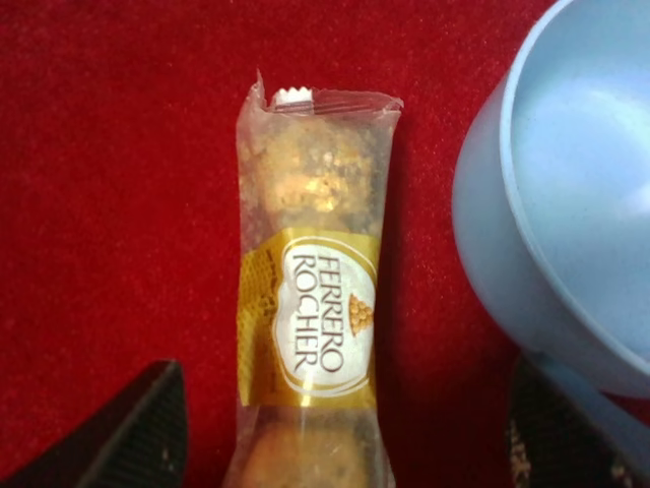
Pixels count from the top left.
Q: Work out how much the end effector should move sideways and vertically to point at the snack packet seen at <309, 306>. Report lengths in millimeters.
A: left 8, up 6
Q: Does the TCP fall short of the snack packet seen at <309, 306> after 10 mm along its heading? Answer yes or no.
A: yes
